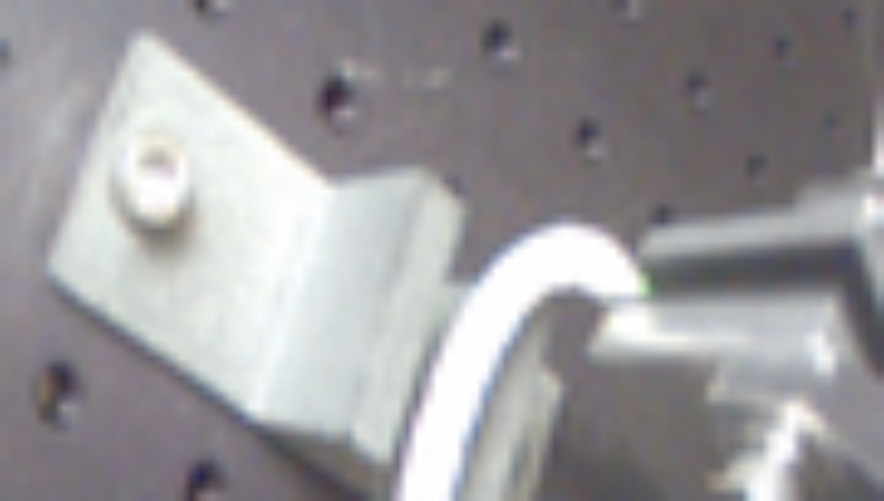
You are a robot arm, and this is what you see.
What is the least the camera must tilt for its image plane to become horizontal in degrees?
38
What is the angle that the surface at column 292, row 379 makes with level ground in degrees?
90
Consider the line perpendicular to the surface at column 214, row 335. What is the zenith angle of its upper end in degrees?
2
